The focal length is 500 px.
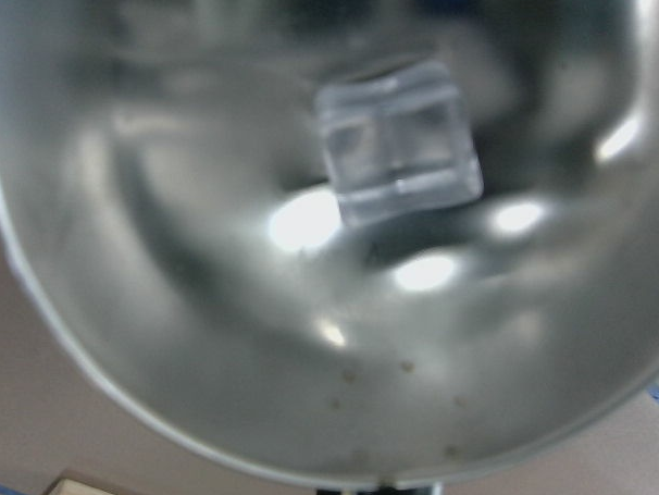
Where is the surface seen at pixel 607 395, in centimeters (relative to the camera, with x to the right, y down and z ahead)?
(7.5, 4.0, 13.6)

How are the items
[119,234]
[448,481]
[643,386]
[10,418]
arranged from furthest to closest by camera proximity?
[10,418], [119,234], [643,386], [448,481]

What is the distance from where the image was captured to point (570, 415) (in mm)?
132

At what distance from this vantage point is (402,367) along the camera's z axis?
0.154 meters

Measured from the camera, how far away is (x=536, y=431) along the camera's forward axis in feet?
0.423

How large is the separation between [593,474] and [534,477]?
0.056m

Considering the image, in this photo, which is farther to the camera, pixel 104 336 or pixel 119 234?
pixel 119 234

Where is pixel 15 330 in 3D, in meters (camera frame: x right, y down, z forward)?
(-0.190, 0.050, 0.304)

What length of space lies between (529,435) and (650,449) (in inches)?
16.07

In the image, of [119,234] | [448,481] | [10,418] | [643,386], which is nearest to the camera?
[448,481]

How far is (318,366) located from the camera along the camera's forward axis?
0.499 ft

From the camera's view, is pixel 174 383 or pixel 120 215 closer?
pixel 174 383

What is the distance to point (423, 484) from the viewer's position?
0.113m

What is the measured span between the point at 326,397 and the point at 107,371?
57 millimetres

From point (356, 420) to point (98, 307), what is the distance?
75mm

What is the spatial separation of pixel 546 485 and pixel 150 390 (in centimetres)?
44.4

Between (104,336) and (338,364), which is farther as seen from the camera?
(338,364)

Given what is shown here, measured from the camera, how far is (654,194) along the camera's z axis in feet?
0.568

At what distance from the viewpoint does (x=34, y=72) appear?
0.484ft

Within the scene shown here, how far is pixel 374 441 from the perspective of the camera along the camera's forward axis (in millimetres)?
125

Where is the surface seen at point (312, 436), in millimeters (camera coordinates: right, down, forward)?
(-4, 47, 125)

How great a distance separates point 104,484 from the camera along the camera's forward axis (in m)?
0.389

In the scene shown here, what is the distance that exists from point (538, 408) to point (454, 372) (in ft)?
0.082
